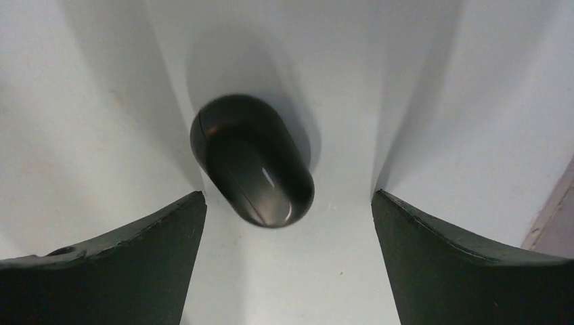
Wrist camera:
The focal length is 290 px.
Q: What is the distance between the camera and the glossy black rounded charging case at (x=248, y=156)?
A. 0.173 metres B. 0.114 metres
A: B.
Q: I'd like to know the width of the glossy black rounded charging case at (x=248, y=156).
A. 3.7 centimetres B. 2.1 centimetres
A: A.
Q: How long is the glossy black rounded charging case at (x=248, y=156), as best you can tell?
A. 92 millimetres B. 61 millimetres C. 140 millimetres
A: B.
